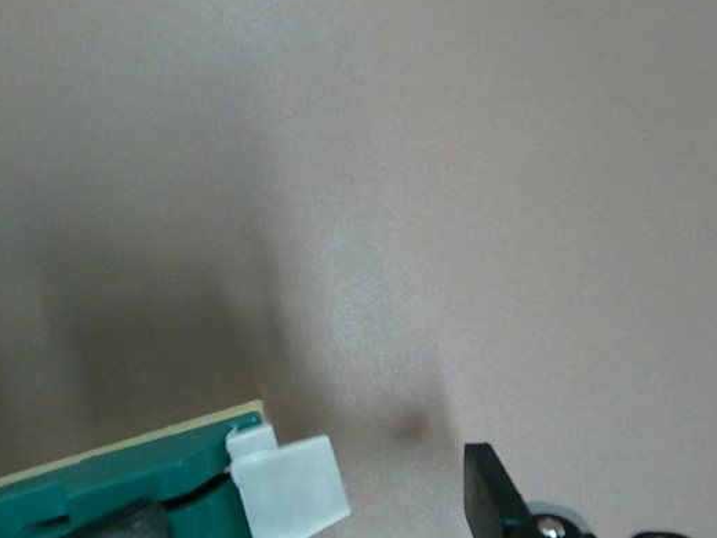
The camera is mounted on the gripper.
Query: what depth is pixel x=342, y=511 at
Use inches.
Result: 5.7 in
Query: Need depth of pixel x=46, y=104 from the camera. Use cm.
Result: 17.1 cm
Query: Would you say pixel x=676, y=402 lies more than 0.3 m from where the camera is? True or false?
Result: false
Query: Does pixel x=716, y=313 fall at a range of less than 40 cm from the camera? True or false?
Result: true
